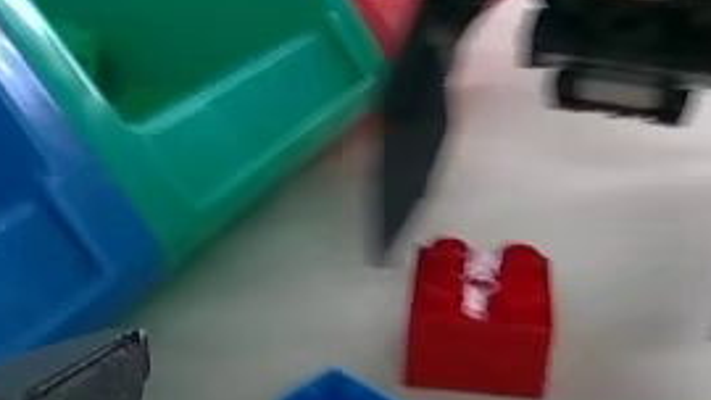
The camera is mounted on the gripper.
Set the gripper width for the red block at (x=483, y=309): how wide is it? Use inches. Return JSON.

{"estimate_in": 1.1}

